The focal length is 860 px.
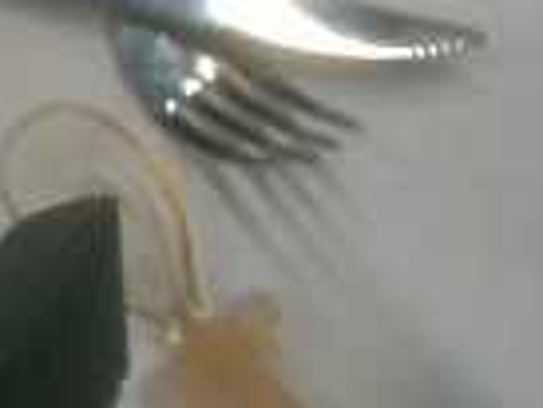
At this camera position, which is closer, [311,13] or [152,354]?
[152,354]

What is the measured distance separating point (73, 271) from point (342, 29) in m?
0.11

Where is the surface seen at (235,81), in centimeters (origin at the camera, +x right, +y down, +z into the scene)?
(-0.7, -2.6, 18.0)

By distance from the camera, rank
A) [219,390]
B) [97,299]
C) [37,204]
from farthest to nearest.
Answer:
[37,204] → [219,390] → [97,299]

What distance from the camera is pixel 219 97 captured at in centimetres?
17.9

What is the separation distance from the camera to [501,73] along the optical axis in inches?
7.01

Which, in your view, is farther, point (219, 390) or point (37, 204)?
point (37, 204)

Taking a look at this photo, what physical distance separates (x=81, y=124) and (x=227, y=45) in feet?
0.12

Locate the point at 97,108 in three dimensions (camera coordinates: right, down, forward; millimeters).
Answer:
(-36, -20, 183)

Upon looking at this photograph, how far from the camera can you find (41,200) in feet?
0.57

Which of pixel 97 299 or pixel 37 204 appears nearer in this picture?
pixel 97 299

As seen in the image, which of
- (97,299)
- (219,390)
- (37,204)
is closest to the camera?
(97,299)

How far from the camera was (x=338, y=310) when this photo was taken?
0.523ft

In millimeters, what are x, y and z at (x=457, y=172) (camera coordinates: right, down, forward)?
(37, -6, 169)

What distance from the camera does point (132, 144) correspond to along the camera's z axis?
0.18 meters

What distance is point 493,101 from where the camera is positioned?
17.5cm

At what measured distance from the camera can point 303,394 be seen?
0.15 metres

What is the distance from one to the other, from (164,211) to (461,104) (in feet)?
0.21

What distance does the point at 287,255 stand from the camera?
16.5cm

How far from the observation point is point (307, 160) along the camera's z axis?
6.80 inches

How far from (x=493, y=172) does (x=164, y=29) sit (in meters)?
0.08
